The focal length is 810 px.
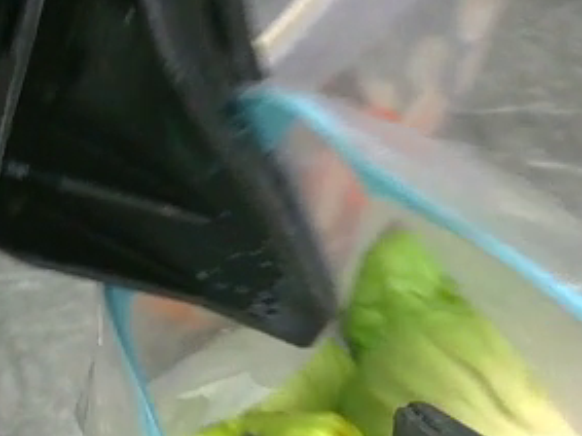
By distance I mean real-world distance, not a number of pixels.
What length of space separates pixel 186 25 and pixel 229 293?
0.061 m

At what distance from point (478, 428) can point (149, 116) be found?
5.72 inches

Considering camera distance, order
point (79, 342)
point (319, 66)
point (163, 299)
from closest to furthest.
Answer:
point (163, 299) → point (319, 66) → point (79, 342)

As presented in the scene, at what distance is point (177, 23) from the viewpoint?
0.457 feet

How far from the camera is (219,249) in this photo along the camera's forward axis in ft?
0.565

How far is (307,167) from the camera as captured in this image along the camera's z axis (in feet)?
0.562

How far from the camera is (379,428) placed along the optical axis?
0.250 m

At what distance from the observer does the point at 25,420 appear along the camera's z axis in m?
0.447

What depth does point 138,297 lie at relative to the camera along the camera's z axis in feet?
0.638

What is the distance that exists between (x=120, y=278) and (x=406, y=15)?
226mm

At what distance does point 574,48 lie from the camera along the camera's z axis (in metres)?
0.576

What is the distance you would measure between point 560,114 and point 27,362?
0.370 metres

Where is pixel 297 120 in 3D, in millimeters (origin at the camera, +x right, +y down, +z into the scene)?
(1, -19, 162)

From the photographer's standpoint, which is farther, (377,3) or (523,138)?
(523,138)

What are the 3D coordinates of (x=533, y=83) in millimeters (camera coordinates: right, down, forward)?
(157, -86, 561)

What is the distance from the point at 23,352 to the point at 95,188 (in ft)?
1.122

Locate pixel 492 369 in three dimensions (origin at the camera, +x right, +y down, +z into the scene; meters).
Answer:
(0.059, 0.045, 0.244)

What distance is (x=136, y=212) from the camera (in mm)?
169

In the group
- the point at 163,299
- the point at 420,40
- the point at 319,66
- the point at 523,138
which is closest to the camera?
the point at 163,299

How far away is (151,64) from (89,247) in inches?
1.84

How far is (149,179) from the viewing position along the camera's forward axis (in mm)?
166

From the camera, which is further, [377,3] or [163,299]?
[377,3]

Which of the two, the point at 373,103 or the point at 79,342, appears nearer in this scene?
the point at 373,103
